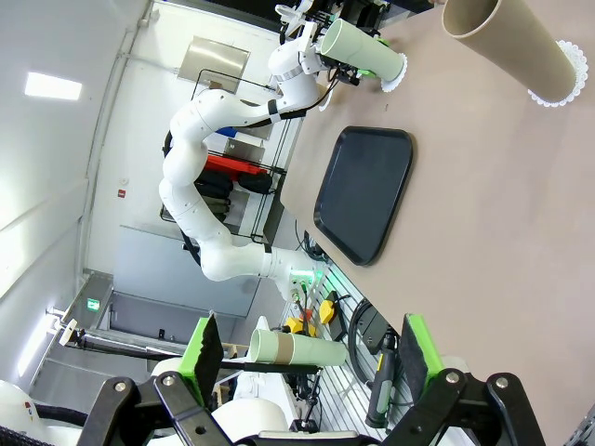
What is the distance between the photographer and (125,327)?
183.51 inches

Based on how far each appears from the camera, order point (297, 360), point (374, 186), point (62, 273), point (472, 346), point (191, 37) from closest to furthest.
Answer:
point (472, 346)
point (374, 186)
point (297, 360)
point (62, 273)
point (191, 37)

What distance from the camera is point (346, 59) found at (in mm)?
610

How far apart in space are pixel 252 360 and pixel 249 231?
400.9cm

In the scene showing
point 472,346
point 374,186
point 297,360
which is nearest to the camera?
point 472,346

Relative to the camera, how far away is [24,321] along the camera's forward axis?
2.462 meters

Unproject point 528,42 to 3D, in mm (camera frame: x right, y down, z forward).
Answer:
(213, -176, 223)

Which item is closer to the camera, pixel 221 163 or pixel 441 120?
pixel 441 120

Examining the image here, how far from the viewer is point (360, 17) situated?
2830 mm

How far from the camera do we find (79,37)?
7.689 ft

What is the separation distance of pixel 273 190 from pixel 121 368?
9.742 ft

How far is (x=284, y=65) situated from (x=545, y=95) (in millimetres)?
637

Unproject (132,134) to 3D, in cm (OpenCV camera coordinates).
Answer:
(-223.6, -131.7, 403.2)

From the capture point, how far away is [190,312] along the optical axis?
4.755 meters

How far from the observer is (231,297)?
450.4cm

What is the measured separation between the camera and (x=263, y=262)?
1093mm

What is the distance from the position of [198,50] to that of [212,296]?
334.0 centimetres

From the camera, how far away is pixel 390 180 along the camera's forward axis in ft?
1.957

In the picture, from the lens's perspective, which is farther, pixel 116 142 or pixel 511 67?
pixel 116 142

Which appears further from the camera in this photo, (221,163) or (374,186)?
(221,163)

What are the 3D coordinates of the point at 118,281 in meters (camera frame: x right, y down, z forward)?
(-2.521, 0.687, 4.228)

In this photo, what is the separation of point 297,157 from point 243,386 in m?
1.017

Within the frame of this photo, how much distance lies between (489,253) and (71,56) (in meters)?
3.536
